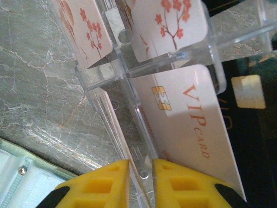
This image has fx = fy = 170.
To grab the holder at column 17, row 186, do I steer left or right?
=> left
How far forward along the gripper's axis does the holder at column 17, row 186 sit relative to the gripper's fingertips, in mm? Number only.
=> 22
